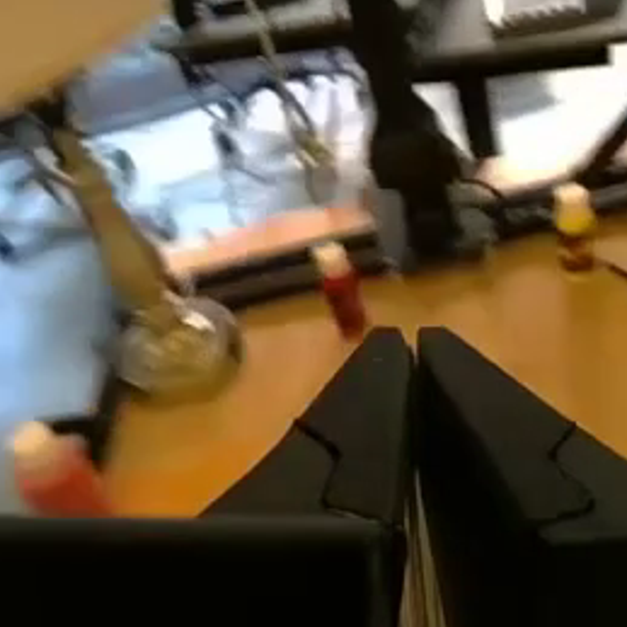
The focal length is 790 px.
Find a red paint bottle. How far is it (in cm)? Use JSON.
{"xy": [52, 468], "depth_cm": 54.6}
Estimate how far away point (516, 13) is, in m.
1.169
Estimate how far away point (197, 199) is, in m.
2.921
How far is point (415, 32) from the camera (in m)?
1.247
